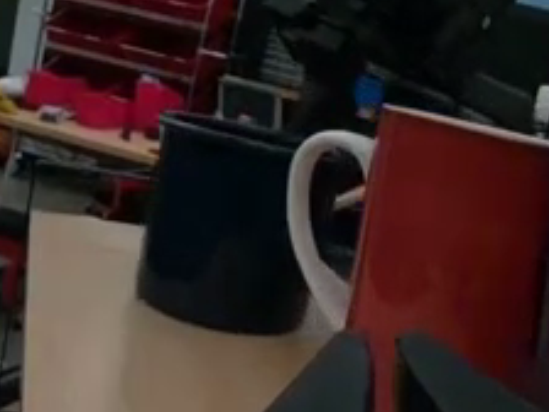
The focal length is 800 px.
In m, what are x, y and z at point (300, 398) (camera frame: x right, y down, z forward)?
(0.003, 0.020, 0.082)

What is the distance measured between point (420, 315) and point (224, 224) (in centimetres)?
12.6

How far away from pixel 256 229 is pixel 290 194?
0.042m

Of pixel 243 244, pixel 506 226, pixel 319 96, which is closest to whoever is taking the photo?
pixel 506 226

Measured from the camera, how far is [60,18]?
477.5 cm

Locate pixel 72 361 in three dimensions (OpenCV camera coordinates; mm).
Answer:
(-75, 58, 298)

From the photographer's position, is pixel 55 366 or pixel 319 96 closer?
pixel 55 366

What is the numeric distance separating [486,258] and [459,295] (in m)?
0.016

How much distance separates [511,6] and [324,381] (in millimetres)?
414

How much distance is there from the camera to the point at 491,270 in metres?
0.258

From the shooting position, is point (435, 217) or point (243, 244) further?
point (243, 244)

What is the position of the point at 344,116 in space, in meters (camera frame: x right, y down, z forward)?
(0.041, -0.051, 0.456)

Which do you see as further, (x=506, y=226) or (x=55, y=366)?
(x=55, y=366)

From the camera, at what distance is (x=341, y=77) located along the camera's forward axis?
17.65 inches

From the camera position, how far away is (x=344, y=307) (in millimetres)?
326

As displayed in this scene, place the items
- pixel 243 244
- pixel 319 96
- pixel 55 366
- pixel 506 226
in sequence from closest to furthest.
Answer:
pixel 506 226 → pixel 55 366 → pixel 243 244 → pixel 319 96

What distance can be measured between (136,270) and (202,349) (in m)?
0.104

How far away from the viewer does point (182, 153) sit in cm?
37.6

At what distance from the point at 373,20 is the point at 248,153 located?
0.416 feet

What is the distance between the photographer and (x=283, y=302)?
0.386 meters

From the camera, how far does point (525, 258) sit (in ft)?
0.833

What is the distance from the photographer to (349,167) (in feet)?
1.146

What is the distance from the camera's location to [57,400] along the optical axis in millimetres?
266
